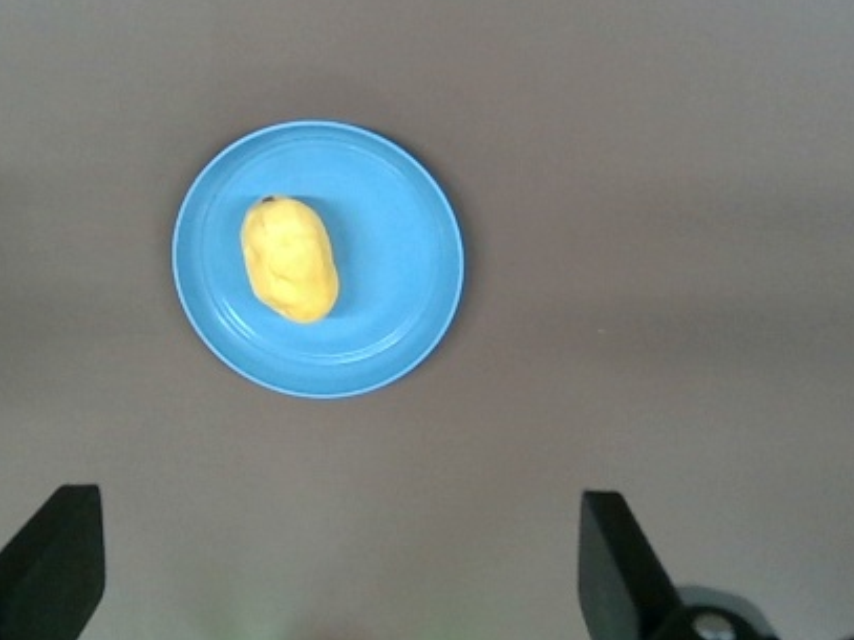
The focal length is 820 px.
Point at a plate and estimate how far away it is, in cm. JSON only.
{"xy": [389, 219], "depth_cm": 55.7}
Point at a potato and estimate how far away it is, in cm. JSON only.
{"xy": [286, 246], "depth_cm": 51.2}
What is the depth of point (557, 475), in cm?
61.3
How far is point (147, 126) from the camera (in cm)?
55.4
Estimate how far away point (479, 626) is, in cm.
65.4
